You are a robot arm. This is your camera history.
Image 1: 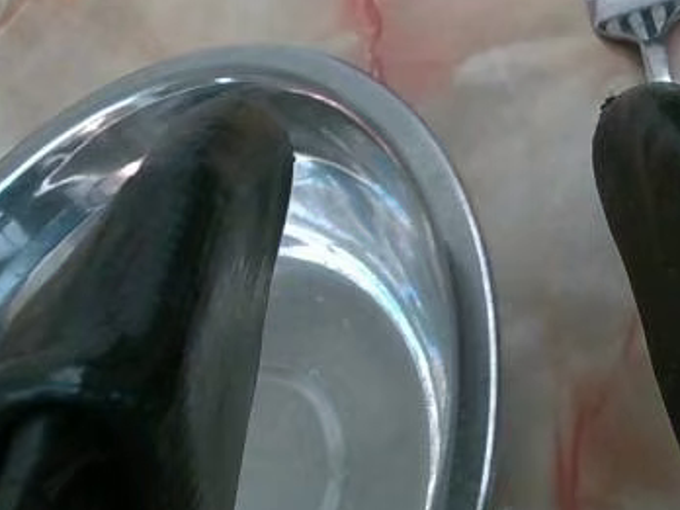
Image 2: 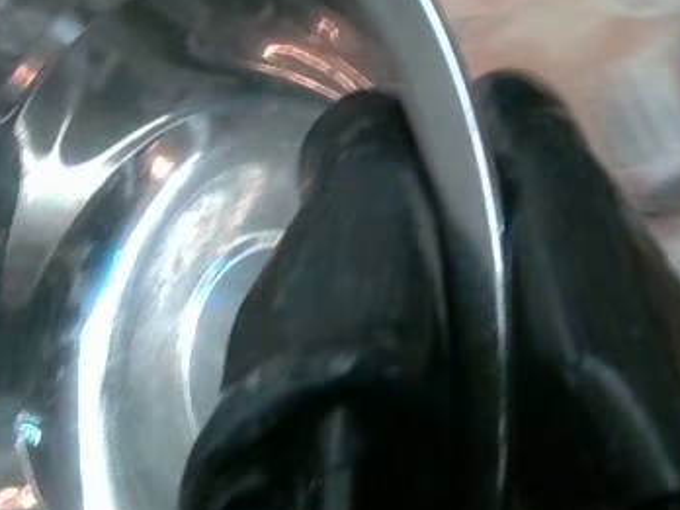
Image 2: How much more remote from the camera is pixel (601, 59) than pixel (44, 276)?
It's 0.098 metres farther away.
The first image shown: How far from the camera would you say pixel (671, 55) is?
Roughly 0.157 metres from the viewpoint.
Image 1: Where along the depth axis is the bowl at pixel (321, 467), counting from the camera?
I'd say 0.159 metres.
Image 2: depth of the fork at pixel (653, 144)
Depth: 0.225 metres.
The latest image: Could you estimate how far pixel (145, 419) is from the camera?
Maybe 0.161 metres.
